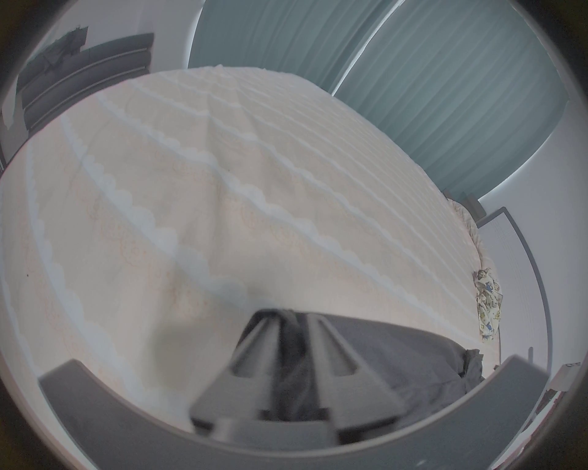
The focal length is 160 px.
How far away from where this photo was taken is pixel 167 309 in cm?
7.2

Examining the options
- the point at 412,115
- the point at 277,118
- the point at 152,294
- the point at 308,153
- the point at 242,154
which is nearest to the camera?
the point at 152,294

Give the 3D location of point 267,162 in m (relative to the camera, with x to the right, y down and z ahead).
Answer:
(-0.029, -0.082, 0.169)

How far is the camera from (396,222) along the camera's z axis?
0.243 m

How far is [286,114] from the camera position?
0.275 metres

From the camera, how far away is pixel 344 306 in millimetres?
124

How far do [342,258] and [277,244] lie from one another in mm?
67

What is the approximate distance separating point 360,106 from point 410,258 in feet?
4.527

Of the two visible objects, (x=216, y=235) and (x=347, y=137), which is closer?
(x=216, y=235)

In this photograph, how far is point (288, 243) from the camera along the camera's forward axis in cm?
13.0

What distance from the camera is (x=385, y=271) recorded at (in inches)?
6.67

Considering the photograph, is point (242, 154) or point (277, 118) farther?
point (277, 118)

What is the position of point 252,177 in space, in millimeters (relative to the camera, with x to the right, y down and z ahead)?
(-40, -57, 149)

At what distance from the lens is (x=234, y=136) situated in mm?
169

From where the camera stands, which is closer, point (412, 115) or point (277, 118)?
point (277, 118)

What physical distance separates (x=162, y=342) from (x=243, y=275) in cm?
6.6

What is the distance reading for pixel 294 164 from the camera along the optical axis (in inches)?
7.45

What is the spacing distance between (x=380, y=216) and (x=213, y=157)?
235 mm

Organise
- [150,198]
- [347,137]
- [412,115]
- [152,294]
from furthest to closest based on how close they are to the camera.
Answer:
[412,115], [347,137], [150,198], [152,294]

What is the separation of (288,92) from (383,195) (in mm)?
429

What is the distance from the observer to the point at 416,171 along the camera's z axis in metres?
0.677

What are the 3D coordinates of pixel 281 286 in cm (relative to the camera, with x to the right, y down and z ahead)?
(-0.8, 3.7, 11.0)

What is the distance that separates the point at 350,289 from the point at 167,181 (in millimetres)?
184
